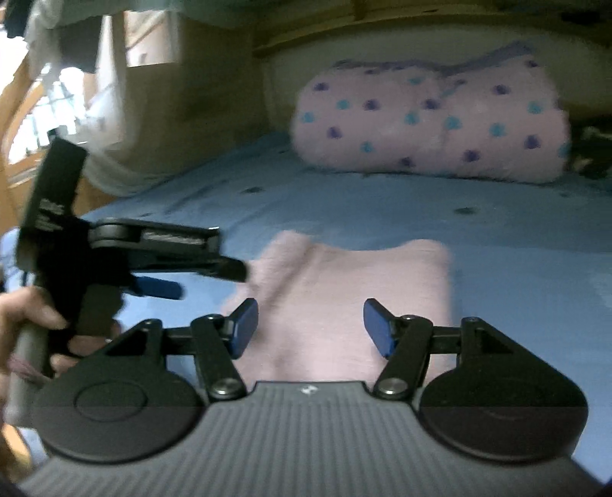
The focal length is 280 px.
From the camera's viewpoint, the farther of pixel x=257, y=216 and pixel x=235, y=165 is pixel x=235, y=165.
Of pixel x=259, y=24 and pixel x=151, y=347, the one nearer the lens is pixel x=151, y=347.
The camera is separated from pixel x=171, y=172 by 1127 millimetres.
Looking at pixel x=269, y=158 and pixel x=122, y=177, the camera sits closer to pixel x=122, y=177.
